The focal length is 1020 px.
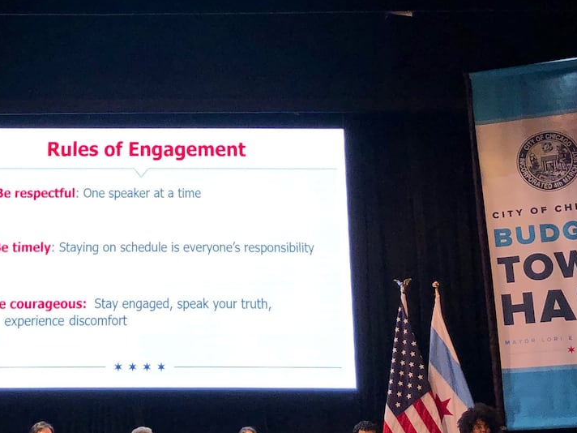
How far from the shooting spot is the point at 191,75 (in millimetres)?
6438

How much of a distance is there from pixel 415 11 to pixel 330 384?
223cm

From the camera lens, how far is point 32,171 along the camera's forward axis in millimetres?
6025

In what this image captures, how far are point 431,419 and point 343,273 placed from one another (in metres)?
1.00

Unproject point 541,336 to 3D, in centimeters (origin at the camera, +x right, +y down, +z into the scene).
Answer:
(138, 66, 581)

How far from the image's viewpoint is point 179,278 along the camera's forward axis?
5924 millimetres

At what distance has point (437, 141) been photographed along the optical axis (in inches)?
271

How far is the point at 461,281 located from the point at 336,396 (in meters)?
1.11

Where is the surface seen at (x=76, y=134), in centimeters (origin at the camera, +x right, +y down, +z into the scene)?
(-129, -50, 615)

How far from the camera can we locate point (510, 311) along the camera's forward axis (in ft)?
19.3

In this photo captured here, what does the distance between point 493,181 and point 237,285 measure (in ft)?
5.20

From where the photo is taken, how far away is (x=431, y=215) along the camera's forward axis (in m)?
6.77

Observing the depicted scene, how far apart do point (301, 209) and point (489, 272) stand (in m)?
1.14

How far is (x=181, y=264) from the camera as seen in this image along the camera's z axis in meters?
5.95

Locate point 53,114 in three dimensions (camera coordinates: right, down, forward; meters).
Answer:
(-1.48, -0.64, 6.34)

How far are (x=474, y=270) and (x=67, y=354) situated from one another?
265cm

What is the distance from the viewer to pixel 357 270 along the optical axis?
6562mm

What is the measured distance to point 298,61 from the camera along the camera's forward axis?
6.53m
